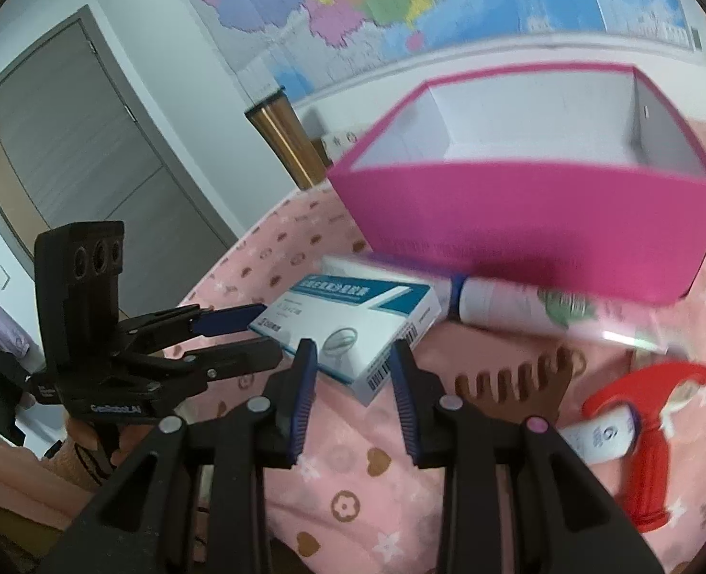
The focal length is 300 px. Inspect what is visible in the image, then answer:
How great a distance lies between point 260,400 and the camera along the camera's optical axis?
79 mm

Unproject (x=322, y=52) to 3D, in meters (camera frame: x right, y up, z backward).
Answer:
(-0.054, 0.420, -0.405)

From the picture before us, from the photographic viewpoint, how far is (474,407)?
0.243 ft

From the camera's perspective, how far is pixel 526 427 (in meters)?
0.063

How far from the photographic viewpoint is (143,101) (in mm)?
910

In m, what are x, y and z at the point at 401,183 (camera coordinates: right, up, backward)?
(0.033, 0.071, -0.192)

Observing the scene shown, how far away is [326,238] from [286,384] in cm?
30.1

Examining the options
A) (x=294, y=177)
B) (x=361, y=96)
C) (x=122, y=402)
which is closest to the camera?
(x=122, y=402)

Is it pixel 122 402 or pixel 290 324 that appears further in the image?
pixel 290 324

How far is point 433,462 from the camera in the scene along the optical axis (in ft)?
0.218

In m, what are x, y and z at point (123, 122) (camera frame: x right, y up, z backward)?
(-1.063, 0.743, -0.884)

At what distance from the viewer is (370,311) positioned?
5.68 inches

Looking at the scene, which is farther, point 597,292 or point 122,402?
point 597,292

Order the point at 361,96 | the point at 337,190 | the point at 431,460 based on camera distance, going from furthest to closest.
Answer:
the point at 361,96, the point at 337,190, the point at 431,460

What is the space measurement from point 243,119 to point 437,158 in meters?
0.637

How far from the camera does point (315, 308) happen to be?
168 mm

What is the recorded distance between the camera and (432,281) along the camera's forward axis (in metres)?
0.181

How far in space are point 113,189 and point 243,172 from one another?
2.267 ft

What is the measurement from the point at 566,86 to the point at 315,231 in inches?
15.15

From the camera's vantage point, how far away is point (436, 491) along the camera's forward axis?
134 mm

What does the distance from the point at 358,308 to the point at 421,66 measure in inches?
15.68

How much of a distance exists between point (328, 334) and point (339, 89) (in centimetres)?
50.4

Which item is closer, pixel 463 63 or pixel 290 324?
pixel 290 324
